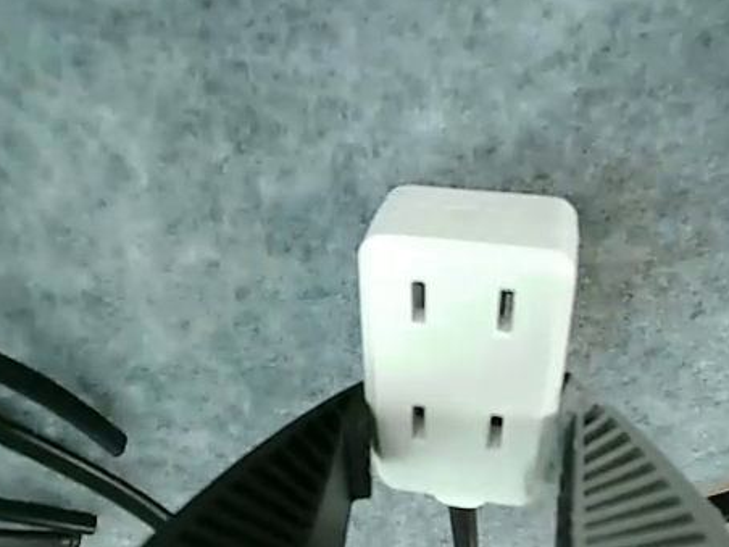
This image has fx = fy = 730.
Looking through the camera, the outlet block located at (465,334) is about 10.8 centimeters away.
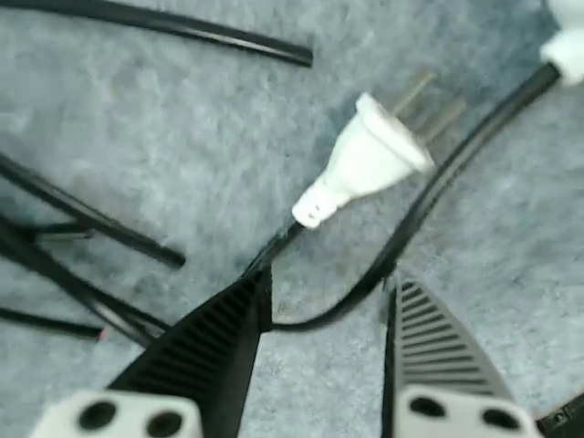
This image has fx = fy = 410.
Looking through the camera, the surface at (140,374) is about 8.4 centimeters away.
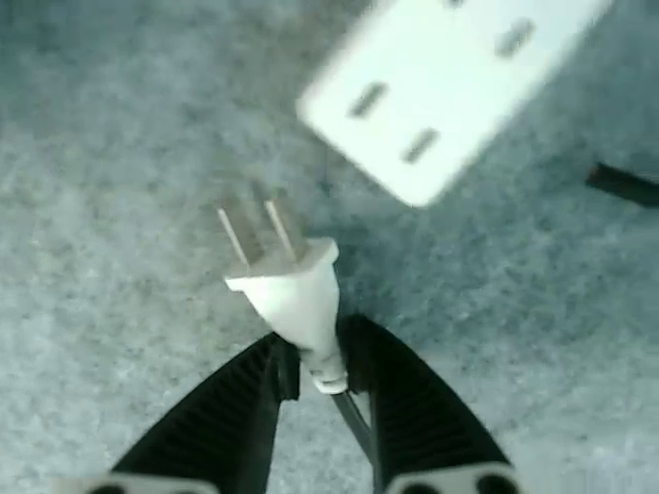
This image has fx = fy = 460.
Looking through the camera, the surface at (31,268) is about 10.1 centimeters away.
